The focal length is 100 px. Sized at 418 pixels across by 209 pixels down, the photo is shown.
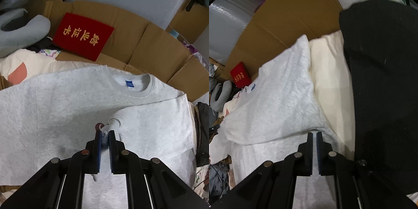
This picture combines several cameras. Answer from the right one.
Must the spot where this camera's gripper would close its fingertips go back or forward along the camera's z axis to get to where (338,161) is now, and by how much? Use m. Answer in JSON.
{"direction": "back", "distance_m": 0.051}

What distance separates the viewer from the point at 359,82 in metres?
0.121

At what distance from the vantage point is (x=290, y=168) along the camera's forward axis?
6.5 cm

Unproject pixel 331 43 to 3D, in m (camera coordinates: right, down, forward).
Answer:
(0.037, -0.125, 0.170)

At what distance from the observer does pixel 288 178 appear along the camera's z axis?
0.178ft

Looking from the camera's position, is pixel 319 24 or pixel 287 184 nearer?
pixel 287 184

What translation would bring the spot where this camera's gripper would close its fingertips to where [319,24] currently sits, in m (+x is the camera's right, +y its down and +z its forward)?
(0.021, -0.284, 0.094)

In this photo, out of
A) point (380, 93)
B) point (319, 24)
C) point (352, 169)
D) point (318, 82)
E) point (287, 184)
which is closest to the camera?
point (287, 184)

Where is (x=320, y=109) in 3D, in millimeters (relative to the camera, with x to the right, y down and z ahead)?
(11, 7, 138)

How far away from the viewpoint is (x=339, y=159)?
0.260 feet

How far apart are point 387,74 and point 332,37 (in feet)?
0.485

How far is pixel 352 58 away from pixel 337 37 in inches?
3.27

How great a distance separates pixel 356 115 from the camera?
0.373 ft

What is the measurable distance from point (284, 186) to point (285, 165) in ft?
0.071

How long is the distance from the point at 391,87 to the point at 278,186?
0.150 metres

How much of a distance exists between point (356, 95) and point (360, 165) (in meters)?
0.085

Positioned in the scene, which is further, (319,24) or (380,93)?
(319,24)

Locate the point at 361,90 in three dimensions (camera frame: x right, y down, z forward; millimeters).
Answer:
(62, -18, 117)

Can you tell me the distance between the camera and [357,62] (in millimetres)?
128

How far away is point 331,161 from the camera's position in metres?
0.082

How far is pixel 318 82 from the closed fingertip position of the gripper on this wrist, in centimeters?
8.2

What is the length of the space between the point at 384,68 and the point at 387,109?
0.182ft

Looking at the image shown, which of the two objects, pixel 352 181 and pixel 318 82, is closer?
pixel 352 181

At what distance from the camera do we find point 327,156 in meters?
0.086

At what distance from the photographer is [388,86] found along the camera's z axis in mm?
95

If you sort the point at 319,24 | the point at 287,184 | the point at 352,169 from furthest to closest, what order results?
the point at 319,24
the point at 352,169
the point at 287,184
